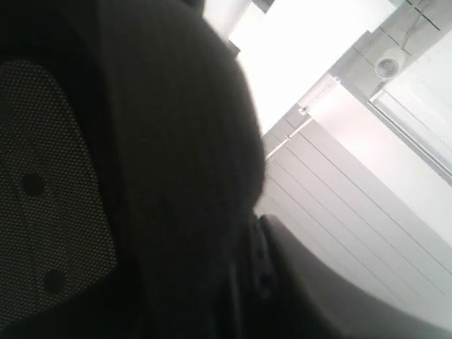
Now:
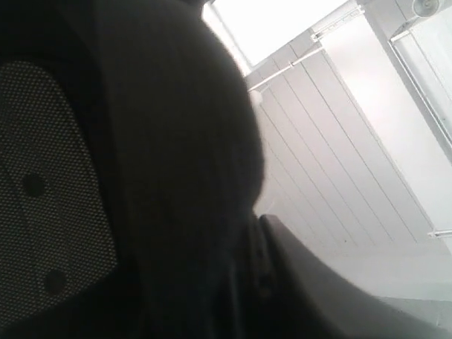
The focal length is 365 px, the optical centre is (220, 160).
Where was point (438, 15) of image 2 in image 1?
[404, 72]
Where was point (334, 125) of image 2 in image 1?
[348, 184]
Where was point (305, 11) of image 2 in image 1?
[286, 91]
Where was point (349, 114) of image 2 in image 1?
[358, 172]
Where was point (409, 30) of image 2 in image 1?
[383, 89]
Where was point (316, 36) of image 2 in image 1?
[303, 110]
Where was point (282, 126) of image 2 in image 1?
[298, 195]
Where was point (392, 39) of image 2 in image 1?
[370, 100]
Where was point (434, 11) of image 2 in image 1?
[396, 71]
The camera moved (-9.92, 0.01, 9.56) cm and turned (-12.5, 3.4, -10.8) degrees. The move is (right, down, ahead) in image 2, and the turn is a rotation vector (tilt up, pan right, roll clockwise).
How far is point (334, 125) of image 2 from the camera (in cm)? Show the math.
In image 1: (348, 184)
Lens distortion: small
Without the rotation = (348, 184) rotated by (12.5, -3.4, 10.8) degrees = (325, 126)
Parallax in x = 325 - 334 = -9 px, too small to triangulate
Estimated depth ~ 477.4 cm
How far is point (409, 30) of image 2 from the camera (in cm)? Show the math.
In image 1: (383, 89)
Lens distortion: small
Without the rotation = (383, 89) rotated by (12.5, -3.4, 10.8) degrees = (385, 37)
Parallax in x = 385 - 409 = -24 px
Pixels from centre = 385 - 220 = 165 px
Depth = (focal length * move right - pixels from centre * move ahead) / parallax = (365 * (-9.92) - 165 * 9.56) / (-24) = (-3620.8 - 1577.4) / (-24) = -5198.2 / (-24) = 216.6 cm
